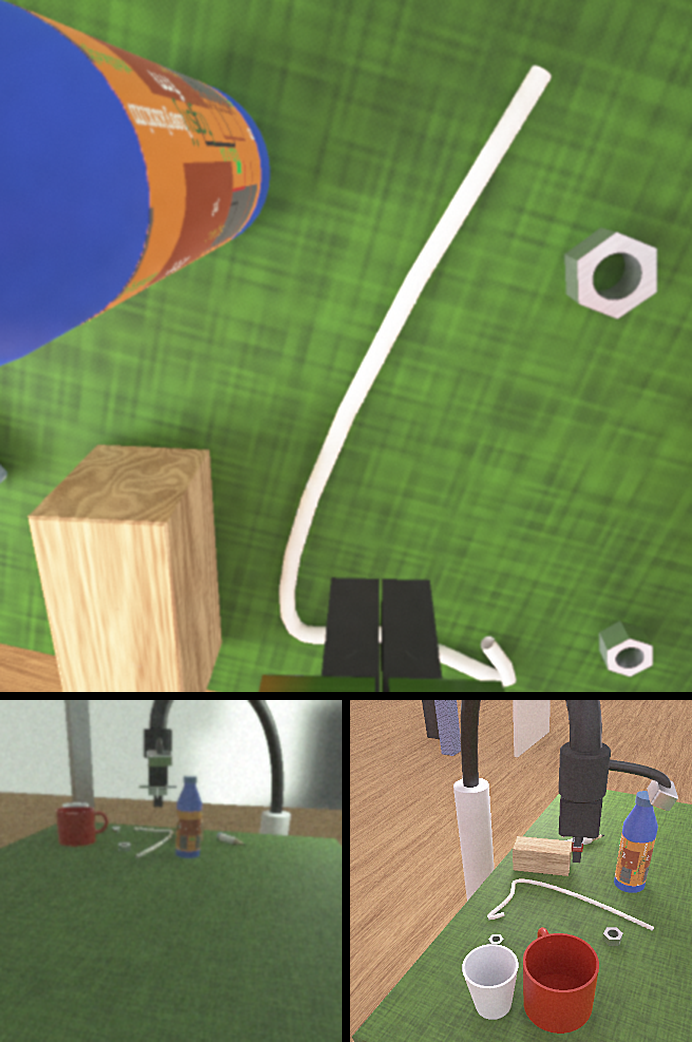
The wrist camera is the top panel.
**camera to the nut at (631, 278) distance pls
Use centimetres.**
Roughly 18.5cm

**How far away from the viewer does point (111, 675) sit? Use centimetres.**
Roughly 20.4cm

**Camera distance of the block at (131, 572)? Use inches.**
Roughly 7.4in

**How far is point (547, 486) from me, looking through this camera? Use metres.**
Roughly 0.222m

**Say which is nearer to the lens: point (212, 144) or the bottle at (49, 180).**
The bottle at (49, 180)

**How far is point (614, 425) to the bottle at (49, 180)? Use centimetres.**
Roughly 20.9cm

